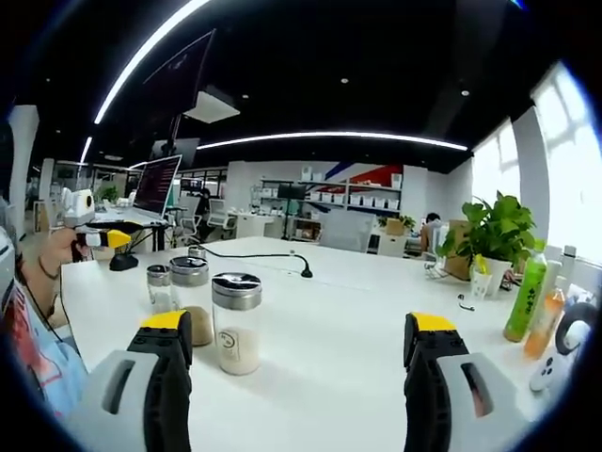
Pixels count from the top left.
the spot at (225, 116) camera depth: 3.00 m
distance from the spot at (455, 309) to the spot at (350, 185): 4.91 m
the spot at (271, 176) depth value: 5.33 m
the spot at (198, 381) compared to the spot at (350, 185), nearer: The spot at (198, 381)
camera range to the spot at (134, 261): 0.43 m
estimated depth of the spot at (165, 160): 0.64 m
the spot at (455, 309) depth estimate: 0.36 m
